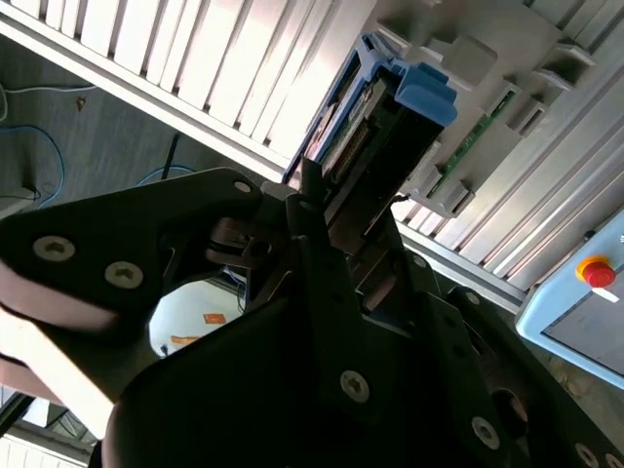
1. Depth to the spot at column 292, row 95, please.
Depth: 42.8 centimeters.
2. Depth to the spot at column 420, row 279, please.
Depth: 11.6 centimeters.
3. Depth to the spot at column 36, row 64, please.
Depth: 128.3 centimeters.
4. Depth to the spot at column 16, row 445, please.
Depth: 87.2 centimeters.
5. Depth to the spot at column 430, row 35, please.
Depth: 37.6 centimeters.
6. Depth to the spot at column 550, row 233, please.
Depth: 47.0 centimeters.
